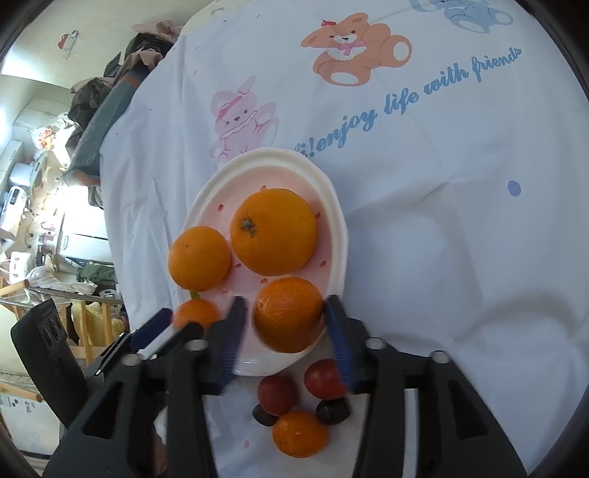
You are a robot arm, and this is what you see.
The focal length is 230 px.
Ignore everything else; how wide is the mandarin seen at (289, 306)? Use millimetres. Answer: Something like 34 mm.
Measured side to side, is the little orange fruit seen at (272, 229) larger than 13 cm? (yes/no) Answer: no
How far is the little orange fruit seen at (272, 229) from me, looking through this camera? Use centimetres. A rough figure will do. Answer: It's about 14 cm away.
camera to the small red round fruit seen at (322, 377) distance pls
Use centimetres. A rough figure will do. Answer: About 13 cm from the camera.
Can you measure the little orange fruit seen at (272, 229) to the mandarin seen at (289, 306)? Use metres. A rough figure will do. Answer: 0.05 m
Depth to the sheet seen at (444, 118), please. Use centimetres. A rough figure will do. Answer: 11 cm.
